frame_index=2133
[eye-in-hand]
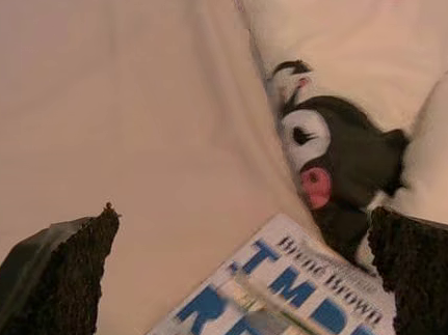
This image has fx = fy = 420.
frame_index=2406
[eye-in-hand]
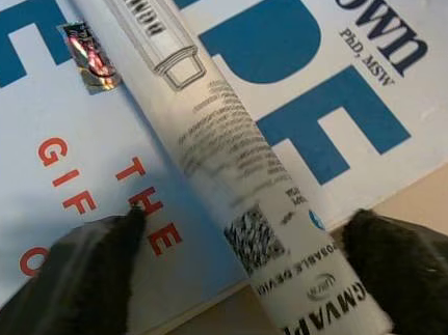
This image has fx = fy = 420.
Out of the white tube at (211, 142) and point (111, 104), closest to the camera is the white tube at (211, 142).
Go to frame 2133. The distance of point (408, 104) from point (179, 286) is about 0.263 meters.
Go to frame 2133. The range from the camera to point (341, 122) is 0.388 meters.
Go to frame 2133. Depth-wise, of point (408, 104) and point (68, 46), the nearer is point (408, 104).
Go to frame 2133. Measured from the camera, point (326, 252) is 0.347 meters away.
